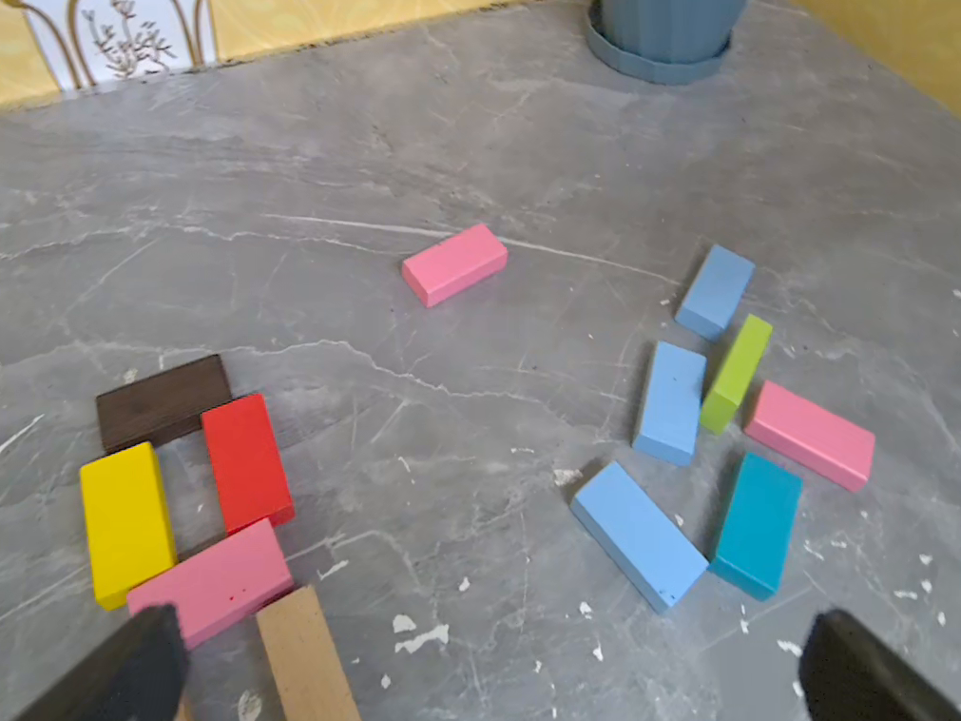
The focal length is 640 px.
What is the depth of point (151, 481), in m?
0.288
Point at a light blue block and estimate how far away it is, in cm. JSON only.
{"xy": [663, 564], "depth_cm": 28.6}
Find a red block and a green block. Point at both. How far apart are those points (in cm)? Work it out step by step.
Red block: at (239, 429), depth ≈ 30.7 cm
Green block: at (733, 381), depth ≈ 33.1 cm
Offset across the image ≈ 24.8 cm
Depth offset = 33.1 − 30.7 = 2.4 cm
Straight-line distance = √(offset across the image² + depth offset²) = √(24.8² + 2.4²) = 24.9 cm
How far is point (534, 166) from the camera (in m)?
0.469
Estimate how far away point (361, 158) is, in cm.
45.7
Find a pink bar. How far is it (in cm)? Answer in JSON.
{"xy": [815, 437], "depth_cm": 33.1}
